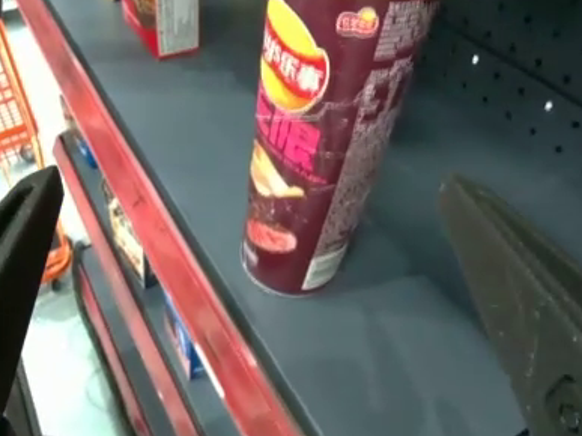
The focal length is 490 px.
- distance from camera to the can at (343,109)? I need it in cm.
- Roughly 20.9 cm from the viewpoint.
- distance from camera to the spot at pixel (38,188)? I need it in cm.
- Roughly 10.1 cm from the viewpoint.
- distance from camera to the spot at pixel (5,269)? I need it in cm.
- Roughly 8.2 cm from the viewpoint.
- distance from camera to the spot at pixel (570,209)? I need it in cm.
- Roughly 40.6 cm from the viewpoint.
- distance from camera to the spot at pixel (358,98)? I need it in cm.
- Roughly 20.6 cm from the viewpoint.
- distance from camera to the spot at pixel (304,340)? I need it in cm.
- Roughly 30.4 cm from the viewpoint.
